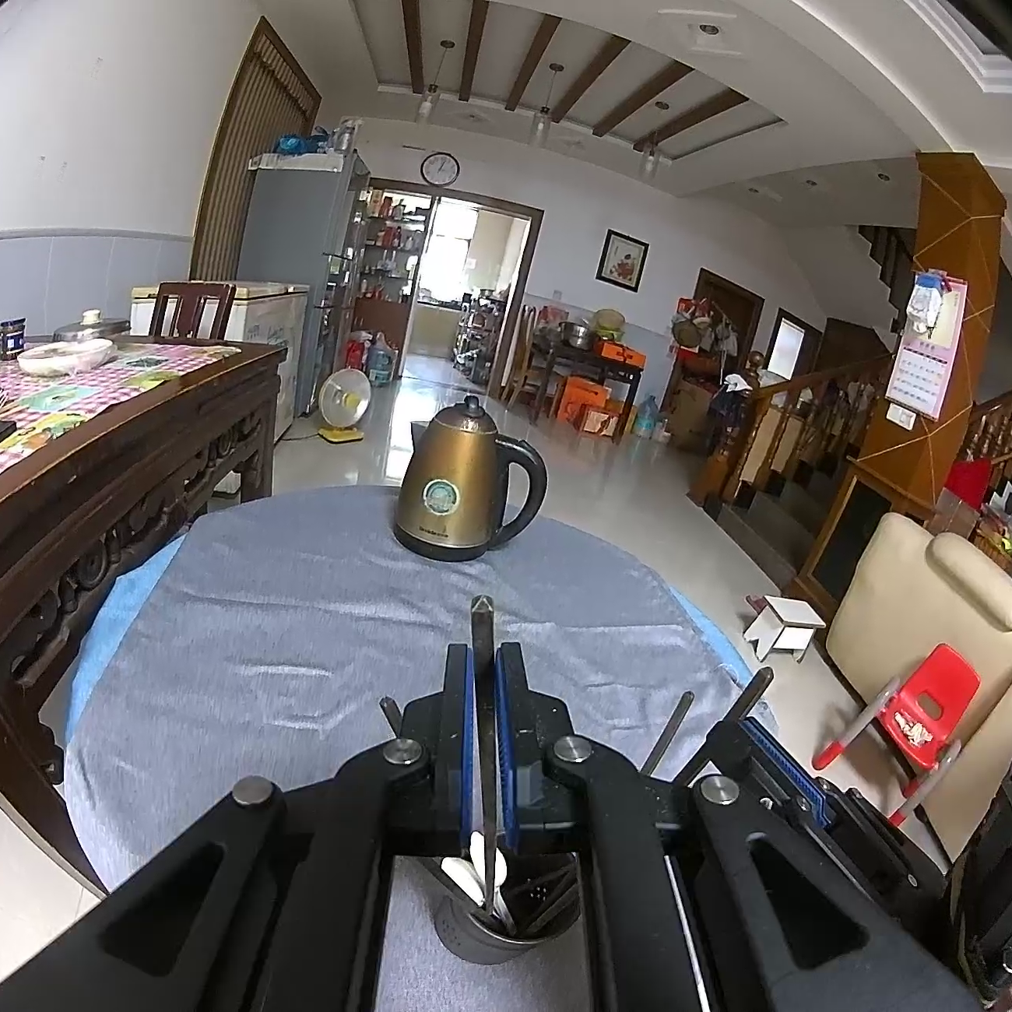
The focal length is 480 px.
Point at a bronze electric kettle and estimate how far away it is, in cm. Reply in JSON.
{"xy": [469, 491], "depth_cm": 67.9}
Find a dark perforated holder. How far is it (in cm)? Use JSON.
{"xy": [489, 931], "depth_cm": 19.7}
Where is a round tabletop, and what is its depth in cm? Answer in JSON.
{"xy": [290, 623], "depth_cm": 51.9}
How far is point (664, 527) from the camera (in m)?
2.718
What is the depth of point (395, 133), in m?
3.368
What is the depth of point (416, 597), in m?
0.619
